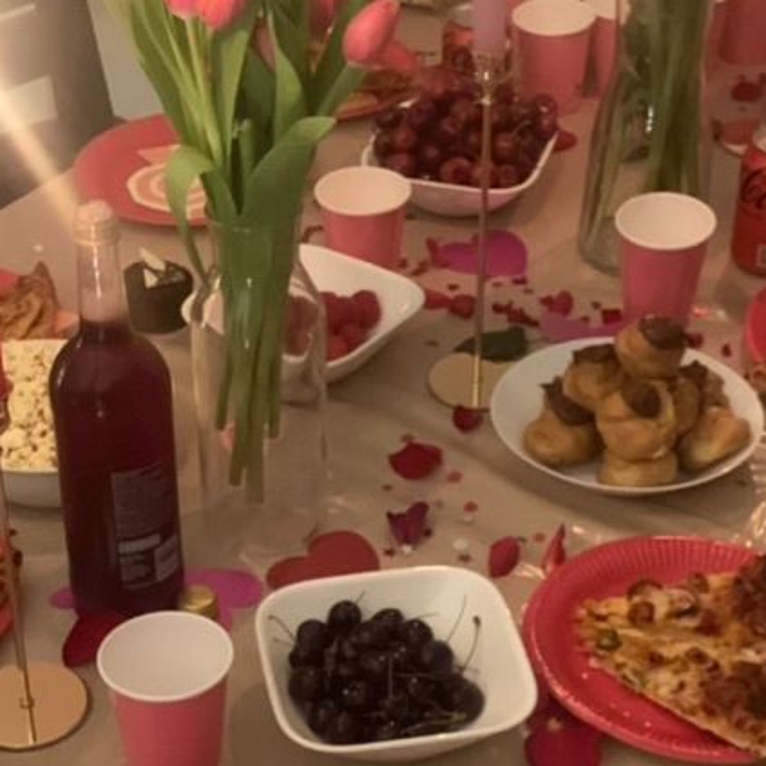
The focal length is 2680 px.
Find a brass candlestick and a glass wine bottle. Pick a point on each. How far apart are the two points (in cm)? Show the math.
Brass candlestick: at (475, 368), depth ~ 196.1 cm
Glass wine bottle: at (114, 439), depth ~ 163.3 cm
Offset in the image plane ~ 24.0 cm
Depth offset = 196.1 - 163.3 = 32.8 cm
Distance = sqrt(offset in the image plane**2 + depth offset**2) = sqrt(24.0**2 + 32.8**2) = 40.6 cm
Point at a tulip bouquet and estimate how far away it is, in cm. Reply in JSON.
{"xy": [252, 109], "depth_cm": 167.7}
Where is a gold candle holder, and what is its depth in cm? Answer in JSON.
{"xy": [28, 681], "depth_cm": 166.1}
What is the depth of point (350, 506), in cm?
185.1
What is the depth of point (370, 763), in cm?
161.9
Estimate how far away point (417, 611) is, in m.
1.681
